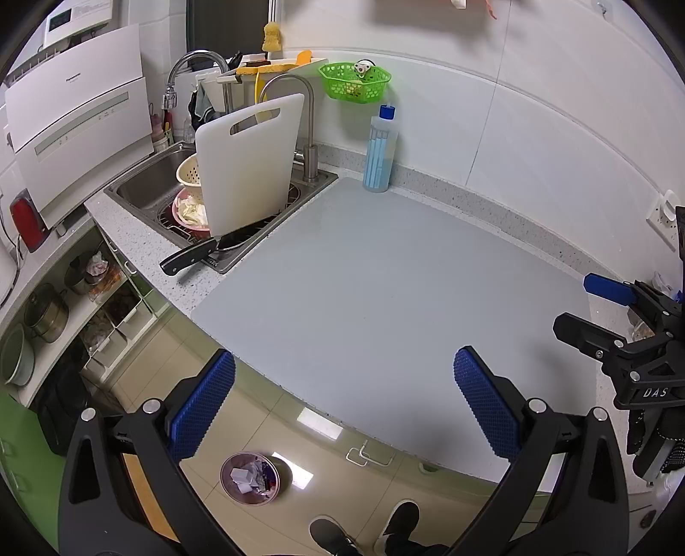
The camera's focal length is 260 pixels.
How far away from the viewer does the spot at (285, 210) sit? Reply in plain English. From the viewpoint of this photo, the spot at (285, 210) is 53.0 centimetres away.
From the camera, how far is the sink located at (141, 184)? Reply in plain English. Judging by eye, the sink located at (141, 184) is 73.8 centimetres from the camera.
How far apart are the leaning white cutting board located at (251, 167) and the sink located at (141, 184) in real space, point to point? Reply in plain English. From the leaning white cutting board located at (251, 167) to the sink located at (141, 184) it is 69.2 centimetres.
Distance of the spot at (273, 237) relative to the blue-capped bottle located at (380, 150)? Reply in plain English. The distance from the blue-capped bottle located at (380, 150) to the spot at (273, 237) is 29.9 centimetres.
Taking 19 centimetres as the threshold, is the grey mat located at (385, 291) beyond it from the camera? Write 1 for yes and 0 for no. 1
